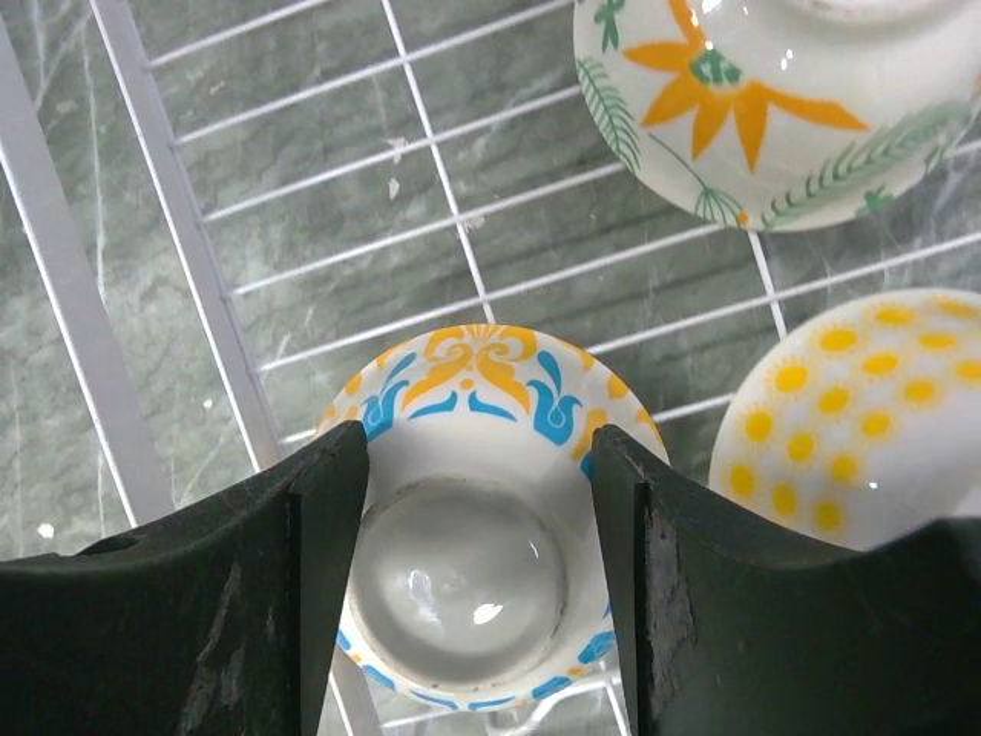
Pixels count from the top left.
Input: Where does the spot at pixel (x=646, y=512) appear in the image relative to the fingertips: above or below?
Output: Below.
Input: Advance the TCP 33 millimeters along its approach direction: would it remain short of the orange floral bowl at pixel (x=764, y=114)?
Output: Yes.
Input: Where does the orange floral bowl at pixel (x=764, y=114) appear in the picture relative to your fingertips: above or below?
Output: Above.
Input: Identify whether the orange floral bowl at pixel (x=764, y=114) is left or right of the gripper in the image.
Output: Right.
